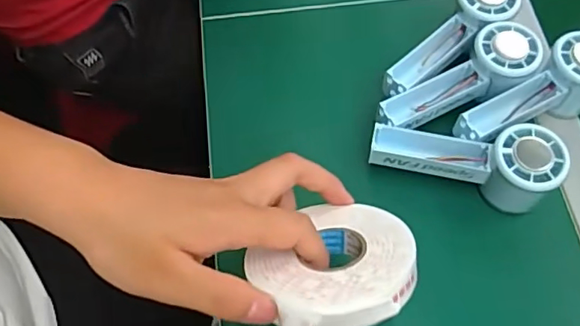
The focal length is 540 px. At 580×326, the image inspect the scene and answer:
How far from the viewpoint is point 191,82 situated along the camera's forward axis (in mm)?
730

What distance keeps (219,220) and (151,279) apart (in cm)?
4.7

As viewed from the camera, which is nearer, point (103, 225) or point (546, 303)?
point (103, 225)

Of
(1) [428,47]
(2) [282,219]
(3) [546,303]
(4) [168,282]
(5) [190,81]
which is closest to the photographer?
(4) [168,282]

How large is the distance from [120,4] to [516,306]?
0.576 m

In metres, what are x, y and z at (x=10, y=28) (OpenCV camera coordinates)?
(-0.343, -0.165, 0.685)

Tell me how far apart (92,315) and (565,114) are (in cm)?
49.0

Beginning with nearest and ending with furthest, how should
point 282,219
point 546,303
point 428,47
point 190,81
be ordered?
1. point 282,219
2. point 546,303
3. point 428,47
4. point 190,81

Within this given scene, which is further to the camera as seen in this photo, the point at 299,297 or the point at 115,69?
the point at 115,69

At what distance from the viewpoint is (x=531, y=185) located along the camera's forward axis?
1.322 ft

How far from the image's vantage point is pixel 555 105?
18.67 inches

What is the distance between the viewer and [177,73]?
727 millimetres

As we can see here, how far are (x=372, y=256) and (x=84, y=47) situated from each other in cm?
55.0

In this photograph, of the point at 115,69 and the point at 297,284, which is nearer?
the point at 297,284

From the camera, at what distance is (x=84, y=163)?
12.93 inches

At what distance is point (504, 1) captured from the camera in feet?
1.580

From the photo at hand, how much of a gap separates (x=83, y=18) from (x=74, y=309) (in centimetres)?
36.0

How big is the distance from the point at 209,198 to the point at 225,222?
0.063 feet

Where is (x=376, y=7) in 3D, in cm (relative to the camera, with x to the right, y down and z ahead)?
(9.2, -16.4, 57.0)

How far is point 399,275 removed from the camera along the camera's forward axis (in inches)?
12.06

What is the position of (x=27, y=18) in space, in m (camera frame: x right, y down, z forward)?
(-0.316, -0.175, 0.672)

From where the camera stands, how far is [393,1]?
0.566 m

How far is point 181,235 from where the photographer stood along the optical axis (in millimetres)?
301
